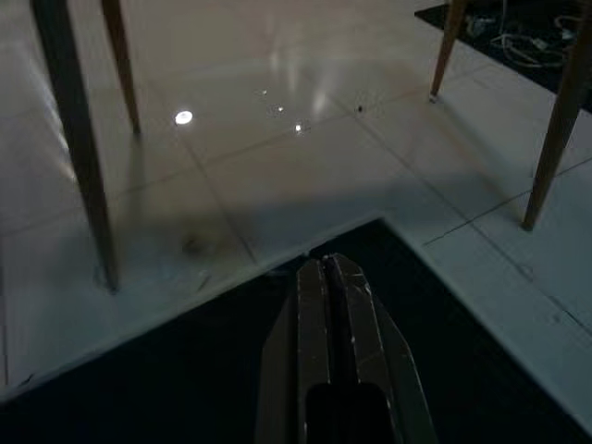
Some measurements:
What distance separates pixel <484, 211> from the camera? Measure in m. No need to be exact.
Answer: 1.07 m
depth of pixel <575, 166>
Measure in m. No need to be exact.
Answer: 1.19 m
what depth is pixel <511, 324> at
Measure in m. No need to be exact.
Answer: 0.86 m
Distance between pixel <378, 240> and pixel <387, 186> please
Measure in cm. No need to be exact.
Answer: 20 cm
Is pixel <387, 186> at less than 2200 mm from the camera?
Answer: Yes
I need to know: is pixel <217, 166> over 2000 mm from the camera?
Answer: No
